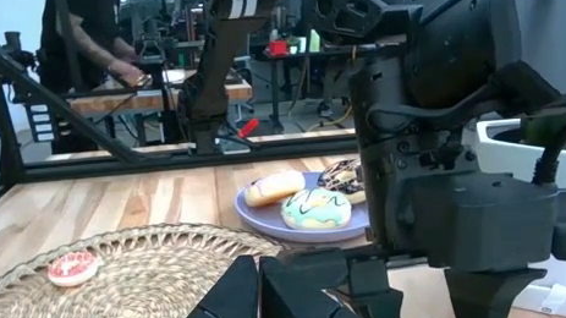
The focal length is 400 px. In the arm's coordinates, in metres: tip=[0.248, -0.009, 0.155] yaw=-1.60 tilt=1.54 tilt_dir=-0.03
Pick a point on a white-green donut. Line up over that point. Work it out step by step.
White-green donut: at (311, 206)
Where the gripper would land: below the image
Gap right in the image: about 0.076 m
Gap up in the image: about 0.346 m
Image right, in the arm's axes = (cos(yaw), sin(yaw)) = (cos(-1.60), sin(-1.60)) = (-0.029, -1.000)
Image up, in the arm's axes = (-sin(yaw), cos(yaw)) = (1.000, -0.029)
Move = gap right * image right + gap up * image up = 0.076 * (-0.029, -1.000) + 0.346 * (1.000, -0.029) = (0.344, -0.086) m
Goal = tip + move = (0.248, -0.009) + (0.344, -0.086) = (0.592, -0.095) m
Length of the move = sqrt(0.344^2 + (-0.086)^2) = 0.355 m
Lined up already (within 0.02 m)? 0.355 >= 0.02, so no
